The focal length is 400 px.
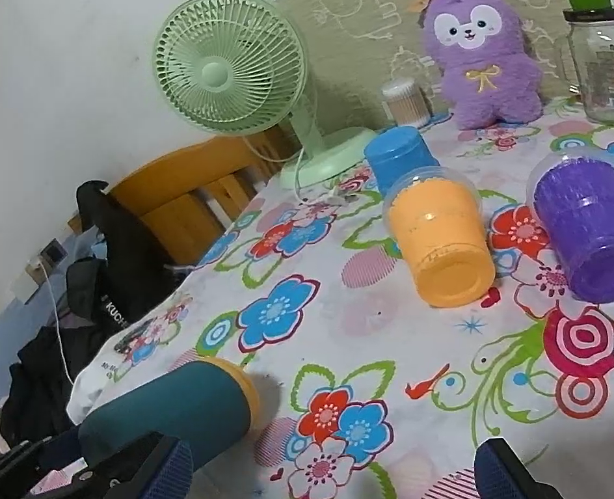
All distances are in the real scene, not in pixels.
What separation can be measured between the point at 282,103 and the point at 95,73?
0.63 meters

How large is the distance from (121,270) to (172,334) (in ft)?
2.08

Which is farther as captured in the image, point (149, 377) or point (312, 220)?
point (312, 220)

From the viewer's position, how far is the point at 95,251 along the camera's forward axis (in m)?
1.07

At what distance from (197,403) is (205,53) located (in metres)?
0.43

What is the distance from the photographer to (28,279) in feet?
3.85

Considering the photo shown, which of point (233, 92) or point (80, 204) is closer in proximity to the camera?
point (233, 92)

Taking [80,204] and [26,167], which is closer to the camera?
[80,204]

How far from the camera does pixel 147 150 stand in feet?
3.10

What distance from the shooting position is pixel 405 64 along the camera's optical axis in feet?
1.90

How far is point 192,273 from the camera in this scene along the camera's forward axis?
1.796 ft

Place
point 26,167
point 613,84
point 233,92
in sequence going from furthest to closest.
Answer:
point 26,167 → point 233,92 → point 613,84

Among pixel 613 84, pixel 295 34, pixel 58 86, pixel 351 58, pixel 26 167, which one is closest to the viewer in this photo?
pixel 613 84

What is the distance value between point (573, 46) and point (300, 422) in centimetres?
48.1

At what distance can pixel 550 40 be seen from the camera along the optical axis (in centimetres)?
44.0

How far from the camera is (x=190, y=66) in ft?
1.60

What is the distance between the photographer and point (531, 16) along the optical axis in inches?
17.06

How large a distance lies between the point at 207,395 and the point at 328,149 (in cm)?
47.8

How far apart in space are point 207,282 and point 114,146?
0.71 meters

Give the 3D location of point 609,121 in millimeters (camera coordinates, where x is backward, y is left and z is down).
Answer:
(-356, -342, -174)

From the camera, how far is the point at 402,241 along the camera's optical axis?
0.889 ft

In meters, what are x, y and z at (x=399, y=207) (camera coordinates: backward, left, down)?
(-0.281, -0.065, -0.031)

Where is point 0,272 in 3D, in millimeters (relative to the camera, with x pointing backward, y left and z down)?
(-1103, 1071, 11)
